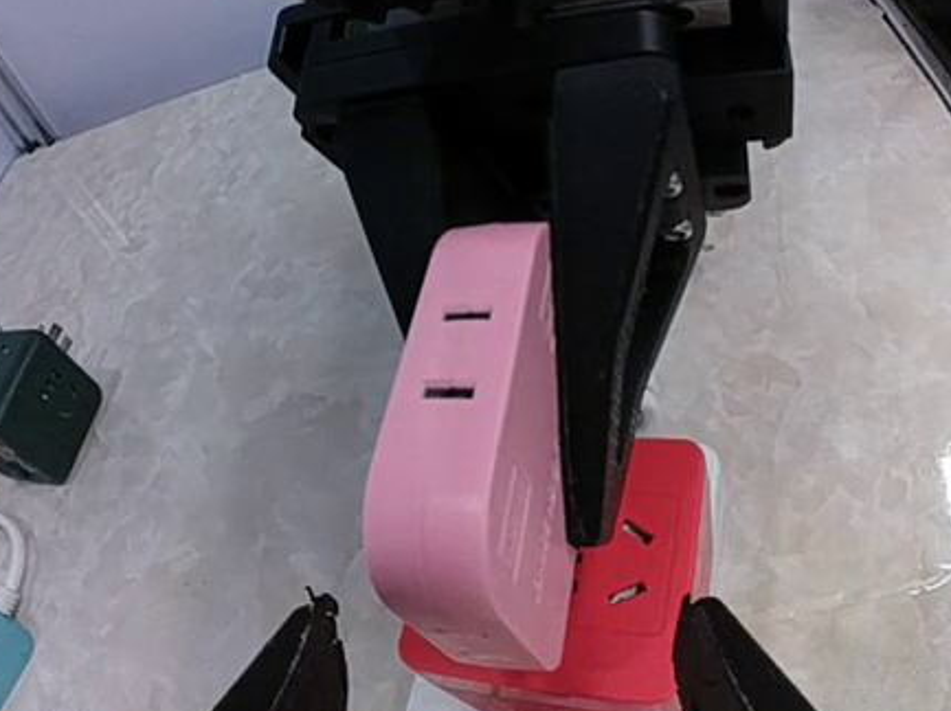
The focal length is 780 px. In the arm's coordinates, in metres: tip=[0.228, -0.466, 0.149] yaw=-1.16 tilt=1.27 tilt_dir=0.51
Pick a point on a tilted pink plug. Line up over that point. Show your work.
Tilted pink plug: at (462, 450)
Spot straight below the gripper: (506, 637)
Offset right in the image ≈ 0.001 m
Offset up in the image ≈ 0.018 m
Image right, in the arm's axes = (cos(yaw), sin(yaw)) = (cos(-1.16), sin(-1.16)) = (0.399, -0.917)
Image up, in the arm's axes = (-sin(yaw), cos(yaw)) = (0.917, 0.399)
Move = offset right × image right + offset up × image up = 0.001 × (0.399, -0.917) + 0.018 × (0.917, 0.399) = (0.017, 0.006) m
Target = tip + move = (0.228, -0.466) + (0.017, 0.006) = (0.245, -0.460) m
Length of the move = √(0.017² + 0.006²) = 0.018 m
Already lined up (within 0.02 m)? 0.018 < 0.02, so yes
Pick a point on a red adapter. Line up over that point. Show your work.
Red adapter: at (649, 593)
Spot straight below the gripper: (506, 637)
Offset right in the image ≈ 0.013 m
Offset up in the image ≈ 0.023 m
Image right, in the arm's axes = (cos(yaw), sin(yaw)) = (cos(-1.16), sin(-1.16)) = (0.399, -0.917)
Image up, in the arm's axes = (-sin(yaw), cos(yaw)) = (0.917, 0.399)
Move = offset right × image right + offset up × image up = 0.013 × (0.399, -0.917) + 0.023 × (0.917, 0.399) = (0.026, -0.003) m
Target = tip + move = (0.228, -0.466) + (0.026, -0.003) = (0.254, -0.469) m
Length of the move = √(0.026² + (-0.003)²) = 0.026 m
Already lined up (within 0.02 m)? 0.026 ≥ 0.02, so no
